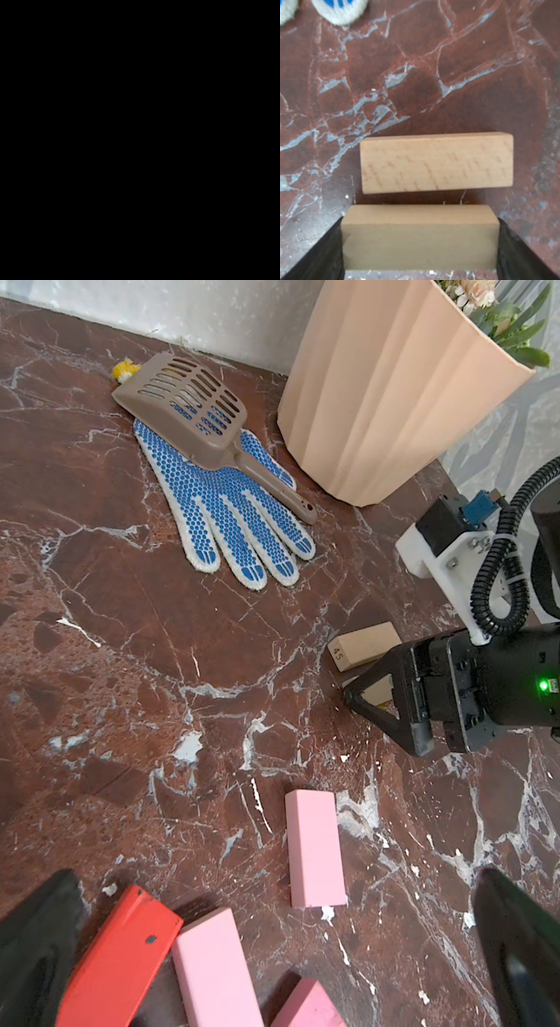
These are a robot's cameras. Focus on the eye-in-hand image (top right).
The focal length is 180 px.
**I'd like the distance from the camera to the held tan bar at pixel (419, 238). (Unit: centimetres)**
8.1 centimetres

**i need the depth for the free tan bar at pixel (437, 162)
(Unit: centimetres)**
8.6 centimetres

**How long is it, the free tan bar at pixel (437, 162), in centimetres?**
7.5 centimetres

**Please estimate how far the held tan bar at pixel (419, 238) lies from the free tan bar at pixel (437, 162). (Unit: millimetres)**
33 millimetres

